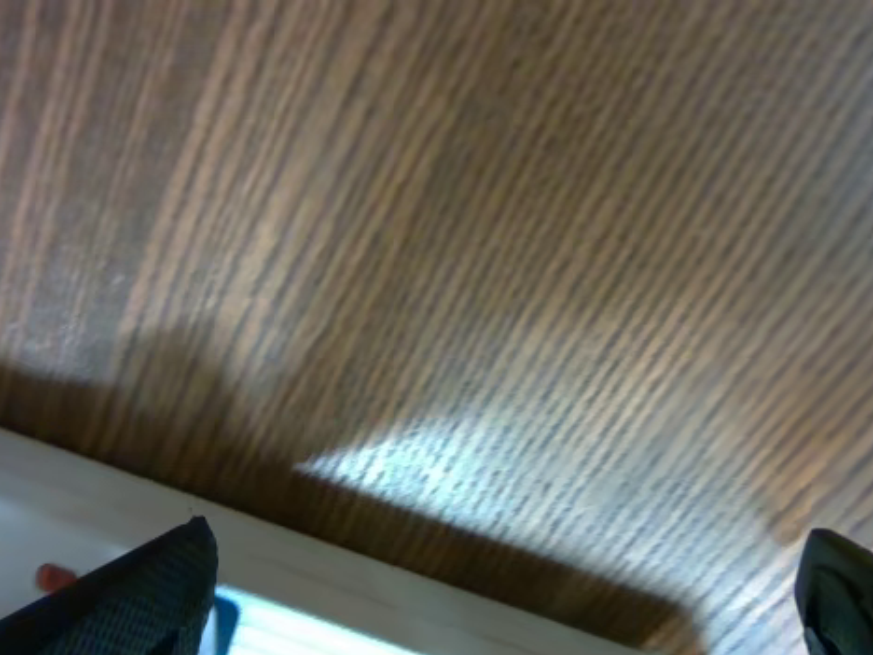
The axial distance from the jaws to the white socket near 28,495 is 1.0 centimetres.
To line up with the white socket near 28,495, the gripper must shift left.
